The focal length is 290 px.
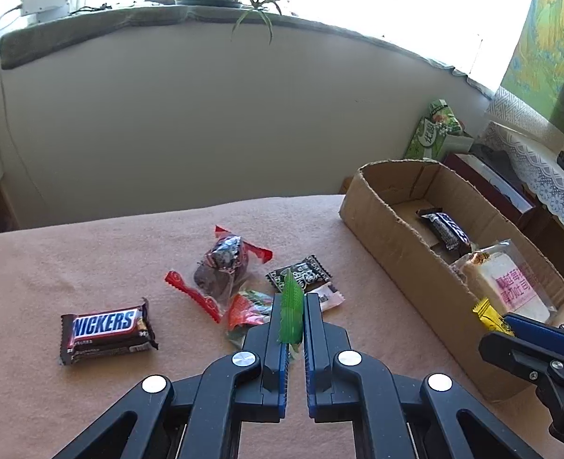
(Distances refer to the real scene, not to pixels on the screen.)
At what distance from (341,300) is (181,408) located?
17.9 cm

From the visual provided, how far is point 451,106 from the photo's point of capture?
2.667 ft

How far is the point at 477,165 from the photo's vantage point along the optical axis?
775 millimetres

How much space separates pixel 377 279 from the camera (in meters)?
0.256

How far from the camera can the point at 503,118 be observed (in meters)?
0.899

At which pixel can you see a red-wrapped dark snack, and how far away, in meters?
(226, 265), 0.202 meters

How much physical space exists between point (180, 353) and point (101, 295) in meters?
0.082

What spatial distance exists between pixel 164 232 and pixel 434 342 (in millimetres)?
260

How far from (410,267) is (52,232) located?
33.8cm

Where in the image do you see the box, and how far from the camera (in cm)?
[376,215], 24.7 cm

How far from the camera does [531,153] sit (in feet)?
2.592

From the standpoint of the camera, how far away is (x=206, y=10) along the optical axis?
0.428 meters

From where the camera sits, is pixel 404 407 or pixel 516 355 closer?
pixel 404 407

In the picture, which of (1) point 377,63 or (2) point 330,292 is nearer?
(2) point 330,292

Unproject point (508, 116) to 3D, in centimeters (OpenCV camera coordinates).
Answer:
(97.0, -48.8, 90.0)

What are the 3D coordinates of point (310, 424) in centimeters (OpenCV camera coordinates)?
(1.7, 12.6, 15.6)

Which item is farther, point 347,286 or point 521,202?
point 521,202

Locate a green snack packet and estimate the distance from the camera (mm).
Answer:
[291, 309], 108 mm

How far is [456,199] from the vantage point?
333mm

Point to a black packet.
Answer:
(301,274)

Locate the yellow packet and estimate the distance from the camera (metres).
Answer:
[490,315], 0.132 metres

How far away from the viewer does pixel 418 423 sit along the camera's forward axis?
6.2 centimetres
